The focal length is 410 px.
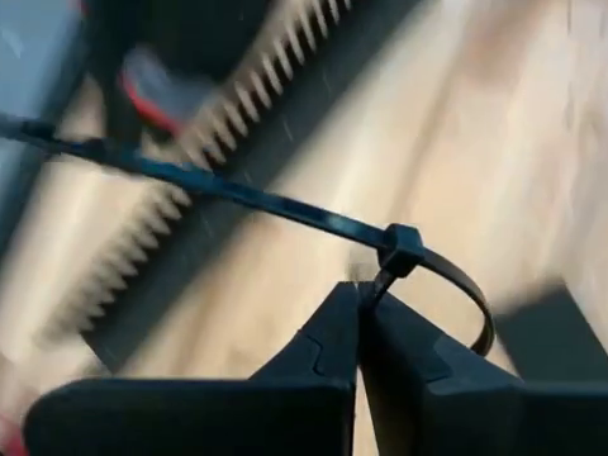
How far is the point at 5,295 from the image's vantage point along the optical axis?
1.145 ft

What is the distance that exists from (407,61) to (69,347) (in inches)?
13.69

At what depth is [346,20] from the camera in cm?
32.3

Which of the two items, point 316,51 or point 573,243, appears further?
point 316,51

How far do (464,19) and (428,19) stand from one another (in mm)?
26

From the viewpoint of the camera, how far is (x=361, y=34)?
1.020ft

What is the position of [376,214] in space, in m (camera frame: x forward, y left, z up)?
(0.296, -0.053, 0.010)

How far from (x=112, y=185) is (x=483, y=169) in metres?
0.296

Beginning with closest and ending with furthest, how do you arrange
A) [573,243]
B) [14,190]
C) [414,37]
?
[573,243], [414,37], [14,190]

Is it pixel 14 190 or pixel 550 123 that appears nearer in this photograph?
pixel 550 123

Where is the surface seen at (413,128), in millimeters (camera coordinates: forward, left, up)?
(302, -81, 73)

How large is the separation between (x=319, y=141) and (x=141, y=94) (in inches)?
5.71

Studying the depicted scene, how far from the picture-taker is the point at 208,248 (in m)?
0.312

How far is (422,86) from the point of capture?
306 millimetres

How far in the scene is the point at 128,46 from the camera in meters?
0.338

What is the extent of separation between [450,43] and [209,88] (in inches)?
7.48

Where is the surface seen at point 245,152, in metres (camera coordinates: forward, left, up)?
(0.320, 0.046, 0.059)

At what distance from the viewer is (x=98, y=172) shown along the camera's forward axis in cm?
35.4

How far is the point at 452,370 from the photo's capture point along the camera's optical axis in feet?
0.199

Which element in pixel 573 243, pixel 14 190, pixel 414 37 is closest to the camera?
pixel 573 243

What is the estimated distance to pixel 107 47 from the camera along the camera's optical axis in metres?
0.333

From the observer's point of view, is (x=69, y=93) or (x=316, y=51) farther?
(x=69, y=93)

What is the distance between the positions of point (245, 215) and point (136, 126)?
0.396 ft
